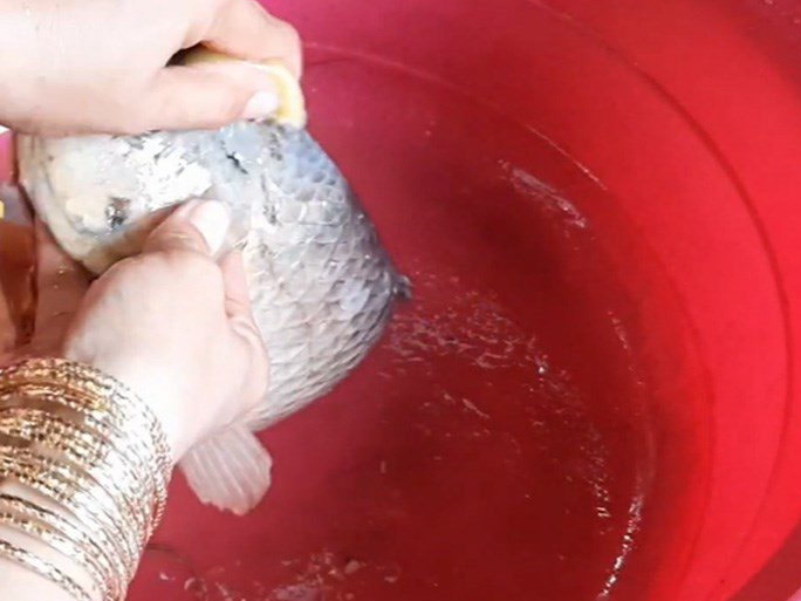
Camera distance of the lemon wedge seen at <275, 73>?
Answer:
Approximately 79.5 cm
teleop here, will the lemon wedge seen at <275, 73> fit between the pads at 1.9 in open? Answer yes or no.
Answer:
Yes
